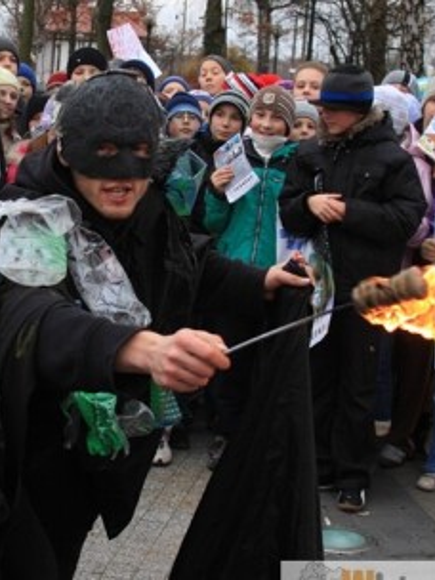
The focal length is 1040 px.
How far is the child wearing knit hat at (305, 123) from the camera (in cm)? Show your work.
Opposite edges: (306, 100), (302, 140)
Actual span: about 27.0 cm
Span in pixels = sqrt((306 - 302)^2 + (140 - 100)^2) = 40 px
Depth = focal length * actual span / span in pixels = 1040 * 27.0 / 40 = 702.0 cm
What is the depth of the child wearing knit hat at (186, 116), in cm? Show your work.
Opposite edges: (184, 92), (184, 139)
Actual span: about 31.6 cm
Span in pixels = 139 - 92 = 47 px
Depth = focal length * actual span / span in pixels = 1040 * 31.6 / 47 = 699.2 cm
